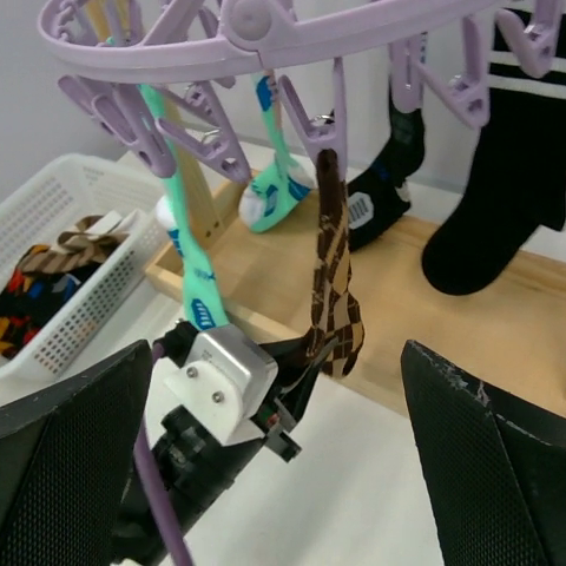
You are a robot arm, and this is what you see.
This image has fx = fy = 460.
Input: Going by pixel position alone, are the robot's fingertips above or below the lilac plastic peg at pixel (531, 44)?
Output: Below
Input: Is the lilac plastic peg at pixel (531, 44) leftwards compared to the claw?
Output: No
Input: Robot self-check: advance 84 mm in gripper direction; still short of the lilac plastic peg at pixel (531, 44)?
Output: Yes
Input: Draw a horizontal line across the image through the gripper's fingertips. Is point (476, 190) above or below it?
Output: Above
